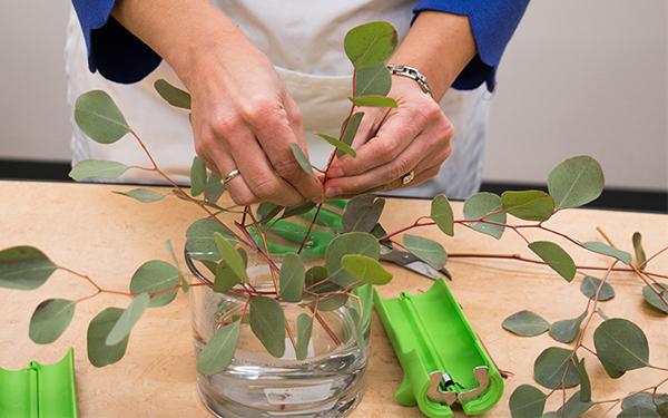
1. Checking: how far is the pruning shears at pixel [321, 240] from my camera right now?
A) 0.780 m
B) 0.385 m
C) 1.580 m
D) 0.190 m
A
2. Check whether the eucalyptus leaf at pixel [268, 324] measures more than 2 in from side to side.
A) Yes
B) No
B
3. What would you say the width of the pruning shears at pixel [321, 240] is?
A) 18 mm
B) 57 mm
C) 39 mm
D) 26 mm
B
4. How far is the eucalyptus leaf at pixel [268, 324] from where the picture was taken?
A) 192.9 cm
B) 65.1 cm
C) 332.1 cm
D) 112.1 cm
B
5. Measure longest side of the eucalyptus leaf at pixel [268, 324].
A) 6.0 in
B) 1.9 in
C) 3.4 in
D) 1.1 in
B
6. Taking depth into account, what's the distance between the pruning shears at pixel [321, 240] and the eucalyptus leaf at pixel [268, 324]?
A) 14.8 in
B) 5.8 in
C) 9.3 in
B
